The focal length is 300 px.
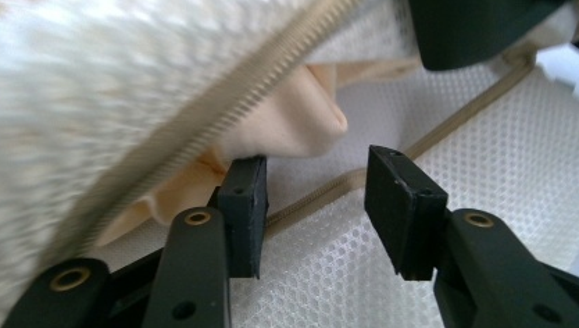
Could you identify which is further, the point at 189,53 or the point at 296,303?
the point at 296,303

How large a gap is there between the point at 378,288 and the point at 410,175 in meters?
0.075

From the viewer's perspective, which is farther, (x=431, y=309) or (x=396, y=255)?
(x=431, y=309)

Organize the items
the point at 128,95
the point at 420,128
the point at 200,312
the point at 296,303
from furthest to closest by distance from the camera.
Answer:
the point at 420,128
the point at 296,303
the point at 128,95
the point at 200,312

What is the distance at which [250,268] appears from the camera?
80 millimetres

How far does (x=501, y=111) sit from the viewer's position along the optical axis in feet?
0.526

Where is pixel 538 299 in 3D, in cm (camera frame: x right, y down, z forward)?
(4.0, 2.2, 4.8)

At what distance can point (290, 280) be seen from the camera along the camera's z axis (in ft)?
0.436

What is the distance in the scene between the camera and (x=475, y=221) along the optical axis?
68 mm

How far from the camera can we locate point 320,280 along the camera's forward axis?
0.134 metres

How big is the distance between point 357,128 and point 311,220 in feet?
0.184

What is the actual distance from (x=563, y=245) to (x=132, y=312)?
0.201m

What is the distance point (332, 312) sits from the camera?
132mm

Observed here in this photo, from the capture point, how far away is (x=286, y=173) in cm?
14.9

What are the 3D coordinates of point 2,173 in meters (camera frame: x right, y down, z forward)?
(-0.058, 0.002, 0.060)

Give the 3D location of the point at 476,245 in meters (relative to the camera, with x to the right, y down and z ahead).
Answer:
(0.037, 0.016, 0.060)

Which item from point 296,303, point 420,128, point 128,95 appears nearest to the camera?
point 128,95

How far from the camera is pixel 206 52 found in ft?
0.235

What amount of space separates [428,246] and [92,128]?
0.085m

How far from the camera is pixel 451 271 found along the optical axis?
0.221 ft

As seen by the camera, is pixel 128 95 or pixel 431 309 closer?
pixel 128 95

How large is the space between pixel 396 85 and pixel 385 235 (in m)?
0.111

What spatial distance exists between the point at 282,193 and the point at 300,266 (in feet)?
0.113
